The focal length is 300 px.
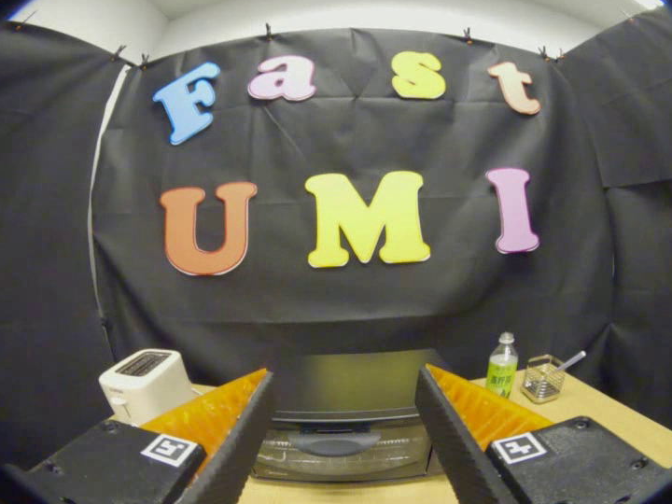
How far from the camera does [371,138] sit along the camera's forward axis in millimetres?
870

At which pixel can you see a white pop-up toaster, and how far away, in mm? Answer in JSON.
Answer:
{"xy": [146, 384], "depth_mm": 417}

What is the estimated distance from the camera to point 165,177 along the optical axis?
2.836ft

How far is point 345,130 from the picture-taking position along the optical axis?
0.87m

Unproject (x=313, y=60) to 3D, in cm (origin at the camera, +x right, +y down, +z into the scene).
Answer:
(-9.4, -81.1, 88.5)

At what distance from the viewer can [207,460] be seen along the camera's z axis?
2.38 inches

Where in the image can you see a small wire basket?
[543,379]

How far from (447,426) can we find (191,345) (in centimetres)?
91.0

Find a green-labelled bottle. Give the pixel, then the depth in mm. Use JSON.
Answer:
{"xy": [503, 366], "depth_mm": 496}

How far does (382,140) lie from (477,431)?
36.51 inches

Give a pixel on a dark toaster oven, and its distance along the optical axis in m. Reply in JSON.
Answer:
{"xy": [344, 424], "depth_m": 0.307}

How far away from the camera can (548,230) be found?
0.81 meters

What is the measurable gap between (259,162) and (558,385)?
1069 millimetres

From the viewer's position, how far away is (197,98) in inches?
34.72

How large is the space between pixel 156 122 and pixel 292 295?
89.7 cm

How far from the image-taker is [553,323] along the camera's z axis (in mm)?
788

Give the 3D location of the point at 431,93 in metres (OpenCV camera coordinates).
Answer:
(0.326, -0.636, 0.870)

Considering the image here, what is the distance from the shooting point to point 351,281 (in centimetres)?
83.3
